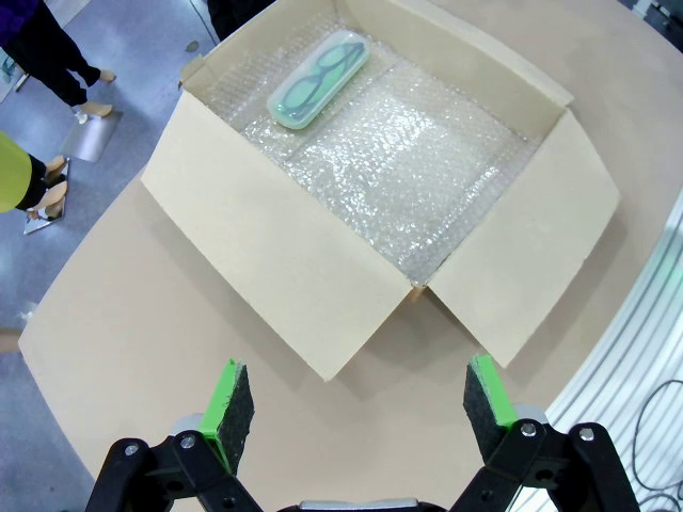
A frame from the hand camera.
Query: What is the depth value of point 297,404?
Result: The camera is 40.6cm from point 297,404.
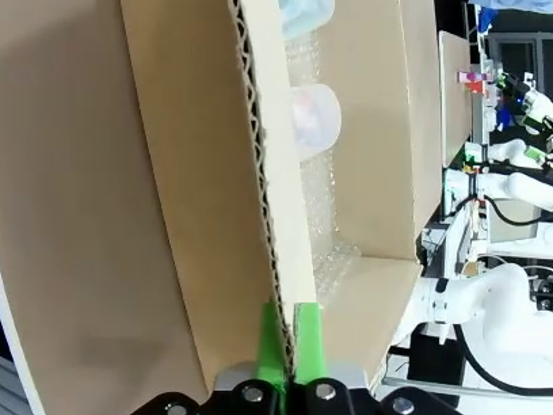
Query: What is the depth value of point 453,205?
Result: The camera is 227.2cm from point 453,205.
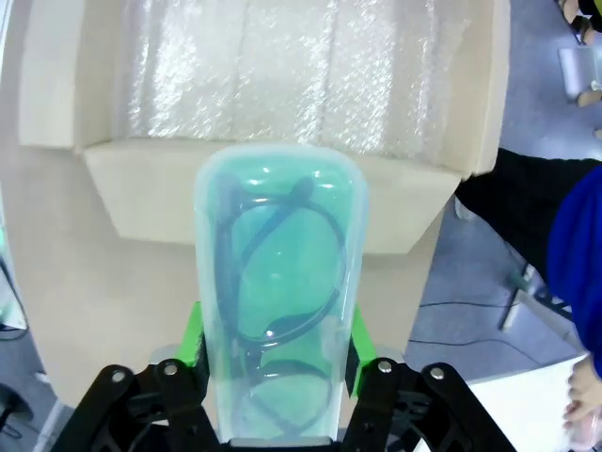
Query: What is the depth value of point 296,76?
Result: The camera is 32.8cm from point 296,76.
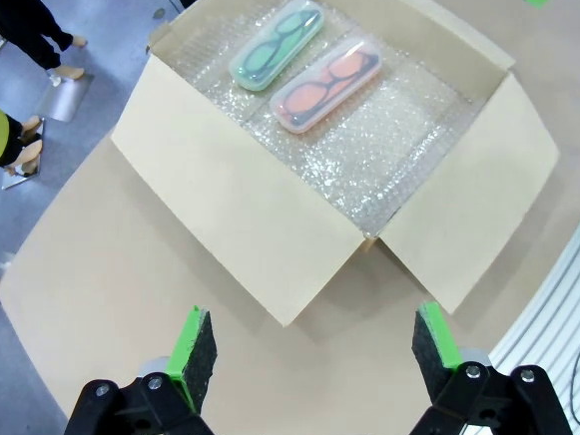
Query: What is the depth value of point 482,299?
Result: The camera is 38.1cm from point 482,299.
